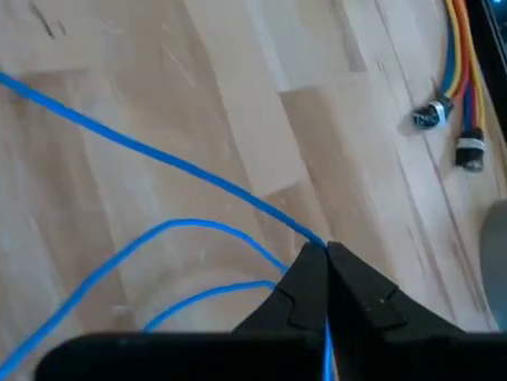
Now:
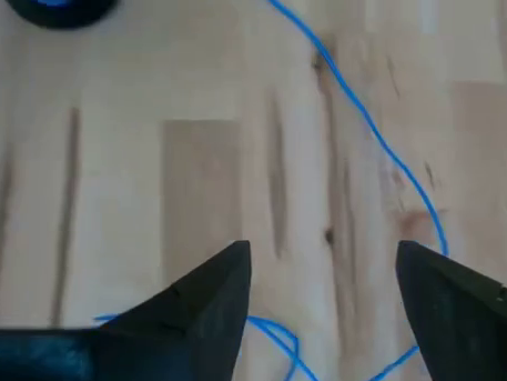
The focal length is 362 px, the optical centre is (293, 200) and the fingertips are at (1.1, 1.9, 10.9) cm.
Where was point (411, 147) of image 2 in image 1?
out of view
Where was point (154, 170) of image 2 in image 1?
out of view
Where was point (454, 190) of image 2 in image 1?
[90, 38]
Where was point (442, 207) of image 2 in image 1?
[71, 66]
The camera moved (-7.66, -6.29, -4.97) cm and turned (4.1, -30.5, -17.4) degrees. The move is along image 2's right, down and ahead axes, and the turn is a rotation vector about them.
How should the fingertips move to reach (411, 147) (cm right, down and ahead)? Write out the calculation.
In image 1: out of view, so can't triangulate
Depth ≈ 22.1 cm
Right of the camera = (x − centre x) × depth / focal length = (411 − 293) × 22.1 / 362 = 7.2 cm
Down from the camera = (y − centre y) × depth / focal length = (147 − 200) × 22.1 / 362 = -3.2 cm
From the fingertips = (right, down, depth) − fingertips = (7.2, -3.2, 22.1) − (1.1, 1.9, 10.9) = (6.1, -5.1, 11.2) cm
Between the fingers? no
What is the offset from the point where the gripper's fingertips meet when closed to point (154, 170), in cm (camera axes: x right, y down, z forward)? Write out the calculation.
In image 1: out of view, so can't triangulate
Depth ≈ 19.7 cm
Right of the camera = (x − centre x) × depth / focal length = (154 − 293) × 19.7 / 362 = -7.6 cm
Down from the camera = (y − centre y) × depth / focal length = (170 − 200) × 19.7 / 362 = -1.6 cm
From the fingertips = (right, down, depth) − fingertips = (-7.6, -1.6, 19.7) − (1.1, 1.9, 10.9) = (-8.7, -3.5, 8.8) cm
Between the fingers? no
